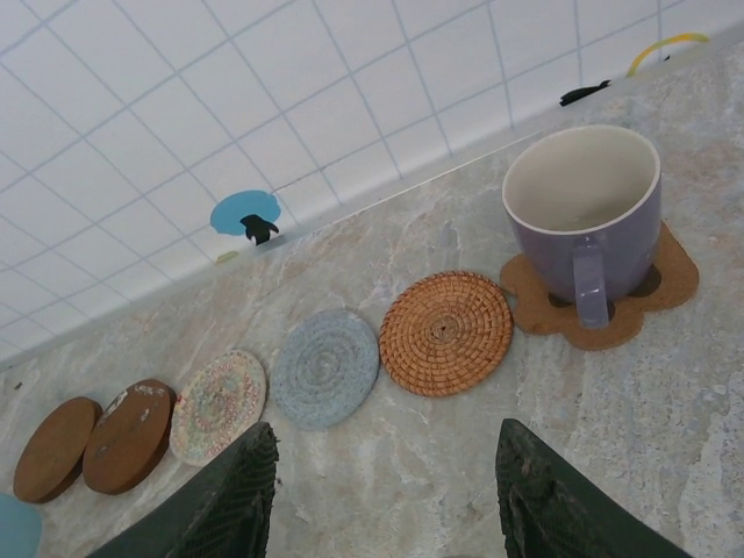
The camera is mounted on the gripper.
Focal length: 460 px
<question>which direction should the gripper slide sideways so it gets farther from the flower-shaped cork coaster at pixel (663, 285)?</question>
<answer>left</answer>
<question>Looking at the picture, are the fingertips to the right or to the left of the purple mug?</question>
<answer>left</answer>
